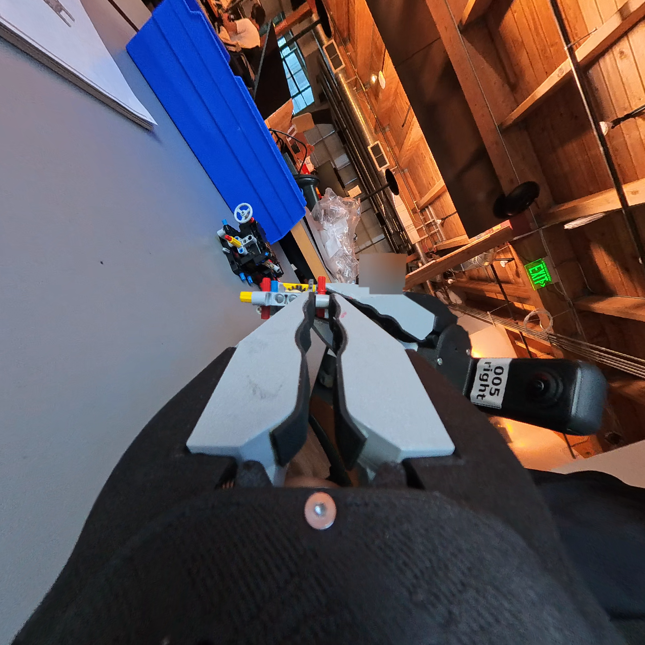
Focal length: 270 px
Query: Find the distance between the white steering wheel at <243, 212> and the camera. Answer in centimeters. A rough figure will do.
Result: The depth at the white steering wheel at <243, 212> is 31 cm.
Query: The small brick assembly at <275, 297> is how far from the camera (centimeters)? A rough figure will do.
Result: The estimated depth of the small brick assembly at <275, 297> from the camera is 15 cm.
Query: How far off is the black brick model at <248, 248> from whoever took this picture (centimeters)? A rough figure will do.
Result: The black brick model at <248, 248> appears at a camera distance of 32 cm.
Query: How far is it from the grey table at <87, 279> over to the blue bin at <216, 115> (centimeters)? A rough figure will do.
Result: The grey table at <87, 279> and the blue bin at <216, 115> sit about 33 cm from each other.
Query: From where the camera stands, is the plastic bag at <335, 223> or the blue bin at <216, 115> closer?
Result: Between the plastic bag at <335, 223> and the blue bin at <216, 115>, the one closer to the camera is the blue bin.
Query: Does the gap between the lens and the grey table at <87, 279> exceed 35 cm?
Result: no
